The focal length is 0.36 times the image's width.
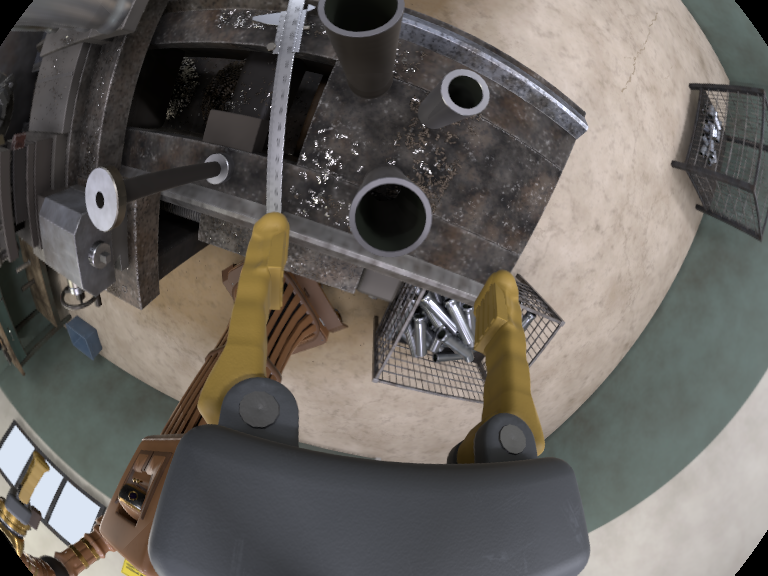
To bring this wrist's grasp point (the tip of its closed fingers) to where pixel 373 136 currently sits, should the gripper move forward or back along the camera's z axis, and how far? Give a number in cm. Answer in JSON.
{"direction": "forward", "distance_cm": 15.7}

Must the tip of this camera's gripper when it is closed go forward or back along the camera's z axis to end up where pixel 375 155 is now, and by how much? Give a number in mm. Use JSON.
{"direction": "forward", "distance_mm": 169}

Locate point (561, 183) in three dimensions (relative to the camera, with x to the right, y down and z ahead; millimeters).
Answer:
(901, -530, 1115)

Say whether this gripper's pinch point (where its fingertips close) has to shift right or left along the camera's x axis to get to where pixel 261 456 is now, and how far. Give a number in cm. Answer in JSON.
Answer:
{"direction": "left", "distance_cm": 2.3}

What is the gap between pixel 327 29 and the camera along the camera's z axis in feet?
0.343

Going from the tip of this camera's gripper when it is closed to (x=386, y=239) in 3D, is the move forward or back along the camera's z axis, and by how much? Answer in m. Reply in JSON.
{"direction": "forward", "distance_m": 0.054}

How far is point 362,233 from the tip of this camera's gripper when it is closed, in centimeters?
4.5

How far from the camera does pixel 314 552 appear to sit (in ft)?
0.081

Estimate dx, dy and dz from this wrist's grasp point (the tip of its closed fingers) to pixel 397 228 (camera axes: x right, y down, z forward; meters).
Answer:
(0.008, -0.034, 0.075)

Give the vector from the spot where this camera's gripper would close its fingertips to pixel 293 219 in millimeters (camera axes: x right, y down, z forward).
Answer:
(-120, -76, 198)

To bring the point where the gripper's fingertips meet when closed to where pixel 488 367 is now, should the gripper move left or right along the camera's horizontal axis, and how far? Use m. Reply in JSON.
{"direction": "right", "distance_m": 0.040}

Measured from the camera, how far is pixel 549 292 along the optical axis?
4.626 feet

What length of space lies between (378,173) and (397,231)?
0.151 ft

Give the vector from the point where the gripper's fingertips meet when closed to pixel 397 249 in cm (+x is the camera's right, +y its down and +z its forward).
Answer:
(0.5, -1.2, 3.5)

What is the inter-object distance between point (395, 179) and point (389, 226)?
0.246ft

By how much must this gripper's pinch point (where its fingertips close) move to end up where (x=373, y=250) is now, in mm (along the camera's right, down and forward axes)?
(-9, -11, 32)

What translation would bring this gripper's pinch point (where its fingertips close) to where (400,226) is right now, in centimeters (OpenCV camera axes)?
(1.0, -3.6, 7.7)

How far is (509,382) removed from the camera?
81 millimetres

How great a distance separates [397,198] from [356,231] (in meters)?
0.172

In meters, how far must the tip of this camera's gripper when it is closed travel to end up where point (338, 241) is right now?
0.221
